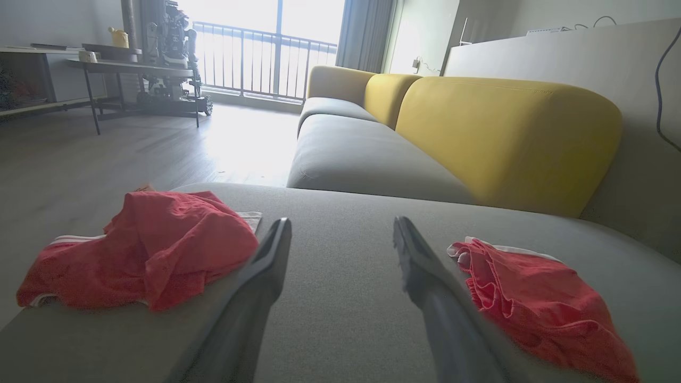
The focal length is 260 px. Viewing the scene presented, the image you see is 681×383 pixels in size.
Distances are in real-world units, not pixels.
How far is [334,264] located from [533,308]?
0.695 ft

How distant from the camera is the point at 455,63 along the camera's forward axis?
1.672 meters

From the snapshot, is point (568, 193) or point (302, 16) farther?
point (302, 16)

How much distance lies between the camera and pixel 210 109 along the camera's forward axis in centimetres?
260.4

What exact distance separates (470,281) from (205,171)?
1.466m

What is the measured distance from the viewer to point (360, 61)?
11.032 ft

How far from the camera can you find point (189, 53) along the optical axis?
7.609 ft

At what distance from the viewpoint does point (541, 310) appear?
0.245m

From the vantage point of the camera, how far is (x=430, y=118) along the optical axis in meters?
1.222

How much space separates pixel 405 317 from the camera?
272 millimetres

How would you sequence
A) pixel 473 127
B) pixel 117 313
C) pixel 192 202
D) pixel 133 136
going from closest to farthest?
pixel 117 313 → pixel 192 202 → pixel 473 127 → pixel 133 136

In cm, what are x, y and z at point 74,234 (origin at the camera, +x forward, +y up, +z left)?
(84.9, -17.6, 90.0)

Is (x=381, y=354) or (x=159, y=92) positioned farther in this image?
(x=159, y=92)

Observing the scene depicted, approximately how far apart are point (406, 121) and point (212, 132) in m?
1.546

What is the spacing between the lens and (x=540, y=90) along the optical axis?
68.9 cm

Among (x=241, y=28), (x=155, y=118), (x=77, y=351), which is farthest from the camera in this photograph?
(x=241, y=28)

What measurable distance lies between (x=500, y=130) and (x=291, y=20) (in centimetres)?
326.1

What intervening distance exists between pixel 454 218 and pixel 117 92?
2930 millimetres

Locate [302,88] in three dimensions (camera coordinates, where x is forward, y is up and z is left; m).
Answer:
(3.517, 1.284, 0.484)

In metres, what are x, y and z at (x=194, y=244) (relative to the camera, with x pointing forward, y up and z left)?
(0.261, -0.062, 0.145)

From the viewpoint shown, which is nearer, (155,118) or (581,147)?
(581,147)

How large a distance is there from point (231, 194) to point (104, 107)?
8.423ft

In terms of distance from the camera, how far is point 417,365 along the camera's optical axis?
23.2 cm
